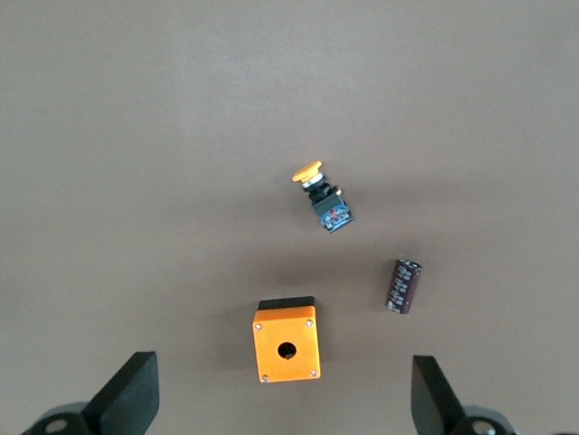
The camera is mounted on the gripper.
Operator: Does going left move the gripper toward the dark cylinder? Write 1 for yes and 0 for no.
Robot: 0
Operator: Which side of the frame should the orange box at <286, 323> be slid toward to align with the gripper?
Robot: right
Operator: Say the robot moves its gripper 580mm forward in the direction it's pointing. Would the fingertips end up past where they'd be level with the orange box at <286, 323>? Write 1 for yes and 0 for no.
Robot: 1
